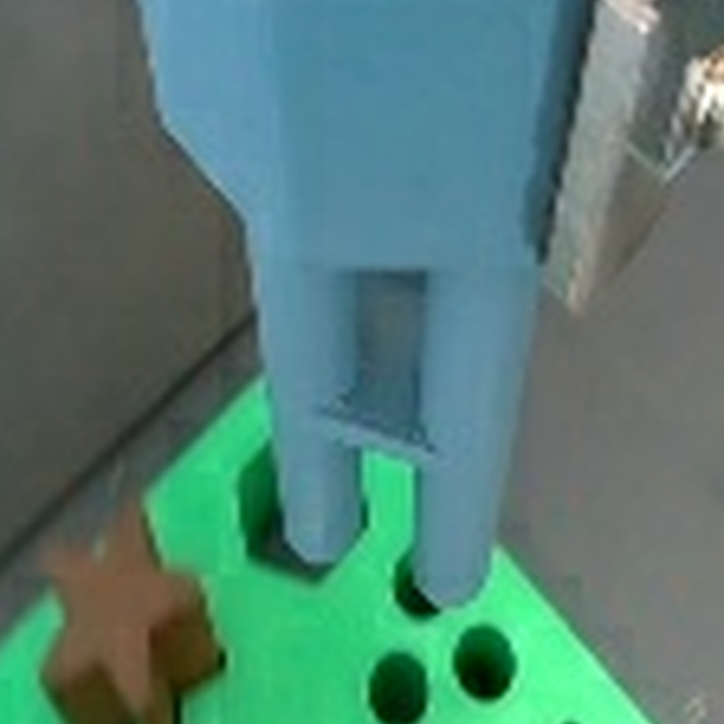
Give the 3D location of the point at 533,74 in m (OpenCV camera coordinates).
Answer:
(0.021, -0.027, 0.125)

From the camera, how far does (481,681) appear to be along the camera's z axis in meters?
0.408

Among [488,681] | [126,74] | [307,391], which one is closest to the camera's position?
[307,391]

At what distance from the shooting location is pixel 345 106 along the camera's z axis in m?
0.131

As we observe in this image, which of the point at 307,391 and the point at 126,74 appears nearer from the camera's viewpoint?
the point at 307,391

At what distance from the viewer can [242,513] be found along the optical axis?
1.335ft

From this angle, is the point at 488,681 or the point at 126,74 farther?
the point at 126,74

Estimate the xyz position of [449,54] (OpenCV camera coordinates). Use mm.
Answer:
(11, -28, 123)

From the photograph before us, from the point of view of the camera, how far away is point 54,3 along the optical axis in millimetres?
425

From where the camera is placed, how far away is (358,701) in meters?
0.363

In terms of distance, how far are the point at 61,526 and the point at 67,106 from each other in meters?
0.137

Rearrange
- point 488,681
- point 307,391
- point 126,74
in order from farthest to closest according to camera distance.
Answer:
1. point 126,74
2. point 488,681
3. point 307,391

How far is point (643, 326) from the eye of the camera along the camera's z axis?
1.585 feet

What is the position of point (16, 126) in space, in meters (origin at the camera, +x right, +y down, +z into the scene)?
(-0.146, -0.075, 0.422)

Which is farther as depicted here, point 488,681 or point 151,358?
point 151,358

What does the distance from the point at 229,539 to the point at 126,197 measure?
0.435 feet

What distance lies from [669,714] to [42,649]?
242mm

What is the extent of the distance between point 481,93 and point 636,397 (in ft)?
1.180

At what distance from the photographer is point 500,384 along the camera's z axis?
186 mm

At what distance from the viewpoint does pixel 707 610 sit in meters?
0.426

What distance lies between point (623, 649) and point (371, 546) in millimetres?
114

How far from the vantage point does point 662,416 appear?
0.464 meters
